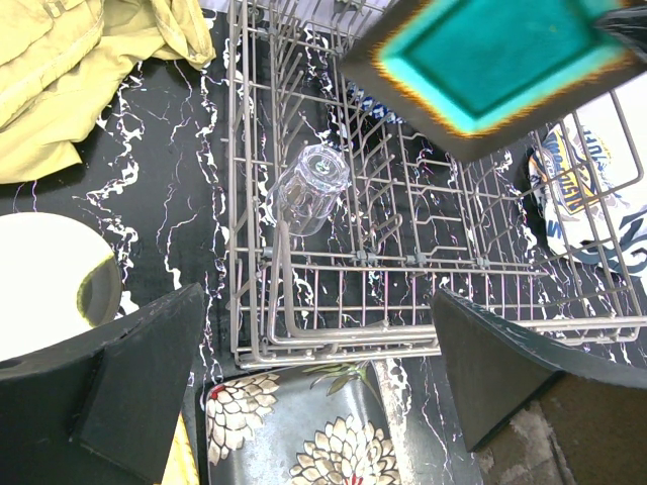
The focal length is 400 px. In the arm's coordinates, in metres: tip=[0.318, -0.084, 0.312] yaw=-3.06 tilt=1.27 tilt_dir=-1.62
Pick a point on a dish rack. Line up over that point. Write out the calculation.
Dish rack: pixel (405, 241)
Spot straight below the gripper: (214, 362)
Error right in the image ≈ 0.242 m
Error up in the image ≈ 0.172 m
Image right, in the arm's axes = (cos(yaw), sin(yaw)) = (cos(-3.06), sin(-3.06)) = (-0.997, -0.082)
Image up, in the arm's axes = (-sin(yaw), cos(yaw)) = (0.082, -0.997)
Move = error right × image right + error up × image up = 0.242 × (-0.997, -0.082) + 0.172 × (0.082, -0.997) = (-0.227, -0.191) m
Target = tip + move = (0.318, -0.084) + (-0.227, -0.191) = (0.091, -0.275) m
Distance to move = √((-0.227)² + (-0.191)²) = 0.297 m
Lined up before moving (within 0.02 m)? 0.297 ≥ 0.02, so no
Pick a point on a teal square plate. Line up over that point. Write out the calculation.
Teal square plate: pixel (475, 71)
Spot straight below the gripper: (214, 362)
Error right in the image ≈ 0.179 m
Error up in the image ≈ 0.248 m
Image right, in the arm's axes = (cos(yaw), sin(yaw)) = (cos(-3.06), sin(-3.06)) = (-0.997, -0.082)
Image up, in the arm's axes = (-sin(yaw), cos(yaw)) = (0.082, -0.997)
Move = error right × image right + error up × image up = 0.179 × (-0.997, -0.082) + 0.248 × (0.082, -0.997) = (-0.158, -0.262) m
Target = tip + move = (0.318, -0.084) + (-0.158, -0.262) = (0.160, -0.346) m
Distance to move = √((-0.158)² + (-0.262)²) = 0.306 m
Lined up before moving (within 0.02 m)? 0.306 ≥ 0.02, so no
